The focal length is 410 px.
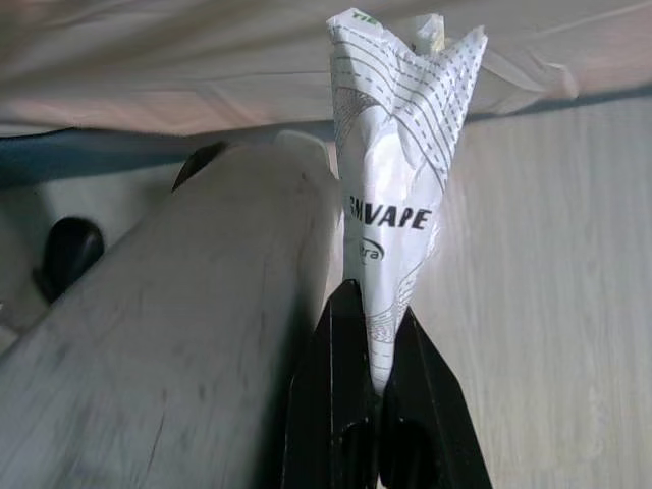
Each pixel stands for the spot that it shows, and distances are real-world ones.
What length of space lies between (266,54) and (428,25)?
0.570ft

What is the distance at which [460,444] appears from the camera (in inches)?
2.42

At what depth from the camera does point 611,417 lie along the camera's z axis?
0.615 m

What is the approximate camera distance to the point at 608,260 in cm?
59.2

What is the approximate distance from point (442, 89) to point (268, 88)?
0.220m

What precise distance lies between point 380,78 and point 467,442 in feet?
0.193

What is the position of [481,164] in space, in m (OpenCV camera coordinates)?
(0.216, -0.102, 0.573)

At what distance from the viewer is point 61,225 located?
53.8 centimetres

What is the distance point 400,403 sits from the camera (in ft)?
0.213

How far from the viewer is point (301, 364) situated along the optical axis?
70 mm

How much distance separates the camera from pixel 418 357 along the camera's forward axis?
0.235ft

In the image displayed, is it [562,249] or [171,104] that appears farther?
[562,249]

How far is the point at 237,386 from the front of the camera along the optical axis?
2.97 inches

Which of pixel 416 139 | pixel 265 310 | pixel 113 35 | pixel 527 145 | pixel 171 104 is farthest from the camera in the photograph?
pixel 527 145

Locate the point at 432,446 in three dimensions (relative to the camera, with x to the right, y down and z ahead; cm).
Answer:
(1.6, 3.1, 6.1)

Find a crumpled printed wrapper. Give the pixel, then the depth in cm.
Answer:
(402, 153), 6.7 cm

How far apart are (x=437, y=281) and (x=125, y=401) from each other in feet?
1.847

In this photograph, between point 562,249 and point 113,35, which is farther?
point 562,249

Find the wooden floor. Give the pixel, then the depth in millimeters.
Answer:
(550, 307), 601 millimeters
